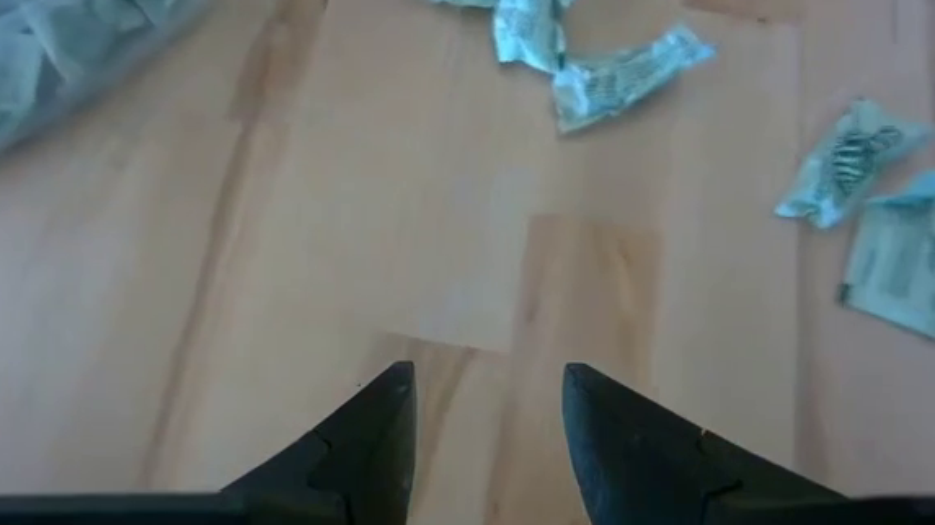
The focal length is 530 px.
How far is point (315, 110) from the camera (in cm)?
18.4
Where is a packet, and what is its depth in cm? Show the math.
Location: (604, 82)
Opposite edges: (555, 100), (709, 45)
Span in the image = √((709 - 555)² + (100 - 45)²) = 164 px
Actual span ≈ 5.3 cm
Depth = focal length × actual span / span in the image = 530 × 5.3 / 164 = 17.1 cm
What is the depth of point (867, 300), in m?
0.163
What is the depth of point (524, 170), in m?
0.177
